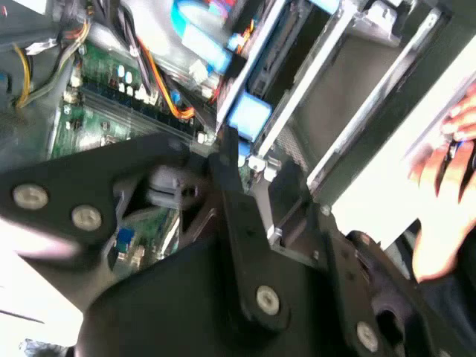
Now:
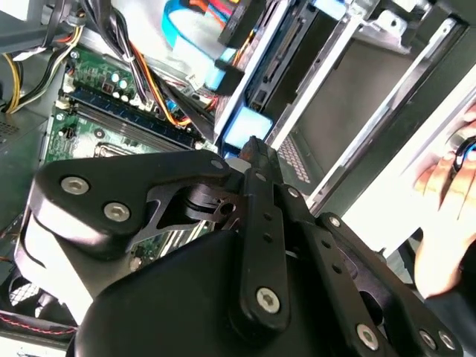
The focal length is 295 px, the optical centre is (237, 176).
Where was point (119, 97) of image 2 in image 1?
[124, 91]
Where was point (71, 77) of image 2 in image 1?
[78, 72]
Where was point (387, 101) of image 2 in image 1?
[378, 89]
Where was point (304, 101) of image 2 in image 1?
[301, 91]
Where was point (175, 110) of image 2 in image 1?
[179, 104]
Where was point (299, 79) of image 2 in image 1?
[295, 71]
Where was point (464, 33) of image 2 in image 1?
[447, 25]
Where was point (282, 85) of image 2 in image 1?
[281, 76]
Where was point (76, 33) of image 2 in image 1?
[85, 31]
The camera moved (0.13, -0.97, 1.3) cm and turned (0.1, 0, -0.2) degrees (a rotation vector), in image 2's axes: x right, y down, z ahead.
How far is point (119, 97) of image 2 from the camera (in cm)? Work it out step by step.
Same point in image 1: (124, 91)
Lens distortion: small
Without the rotation = (124, 91) rotated by (-0.1, 0, 0.2) degrees = (124, 91)
Parallax in y = 91 − 97 = -6 px, too small to triangulate
Depth by eye ≈ 30.7 cm
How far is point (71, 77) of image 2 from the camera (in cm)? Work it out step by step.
Same point in image 1: (78, 72)
Lens distortion: small
Without the rotation = (78, 72) rotated by (-0.1, 0, 0.2) degrees = (78, 72)
Parallax in x = 78 − 71 = 7 px, too small to triangulate
Depth by eye ≈ 30.0 cm
